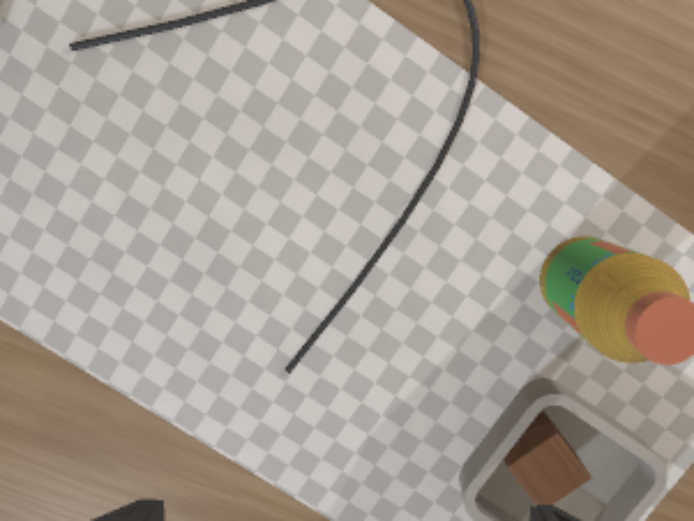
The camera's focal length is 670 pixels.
(1) Is the tray at pixel (602, 457) further away from the camera than the bottle at pixel (621, 300)?
Solution: yes
(2) distance camera the point at (56, 443)
(in millimeters)
Solution: 448
(3) Give me the direct distance from the bottle at pixel (621, 300) to the point at (174, 287). (in millimeters)
Solution: 266
